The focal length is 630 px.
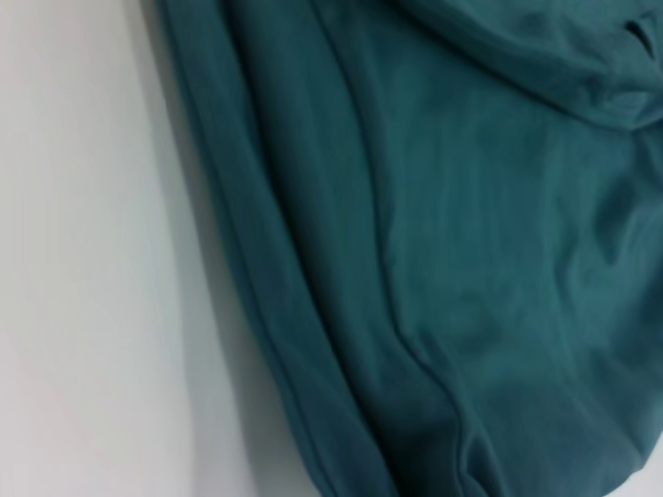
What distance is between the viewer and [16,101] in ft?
0.529

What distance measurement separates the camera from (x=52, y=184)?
167mm

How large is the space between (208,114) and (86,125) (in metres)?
0.037

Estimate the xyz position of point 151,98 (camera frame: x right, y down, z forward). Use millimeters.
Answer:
(-50, -45, 184)

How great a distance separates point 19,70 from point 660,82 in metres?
0.368

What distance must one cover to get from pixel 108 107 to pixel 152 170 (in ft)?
0.069

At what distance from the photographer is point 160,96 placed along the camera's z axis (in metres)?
0.186

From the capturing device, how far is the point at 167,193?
18.8cm

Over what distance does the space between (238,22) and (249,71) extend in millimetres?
16

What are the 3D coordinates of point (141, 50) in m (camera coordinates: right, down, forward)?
(-0.053, -0.058, 0.183)

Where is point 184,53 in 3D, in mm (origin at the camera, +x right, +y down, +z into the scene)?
(-42, -60, 190)

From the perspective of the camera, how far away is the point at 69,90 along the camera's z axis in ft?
0.558

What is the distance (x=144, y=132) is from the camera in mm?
183

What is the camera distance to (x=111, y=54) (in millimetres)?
177

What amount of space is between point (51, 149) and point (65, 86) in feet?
0.058

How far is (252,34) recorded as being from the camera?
20.7 cm

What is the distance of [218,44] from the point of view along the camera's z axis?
0.648 ft

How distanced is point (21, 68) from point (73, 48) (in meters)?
0.014
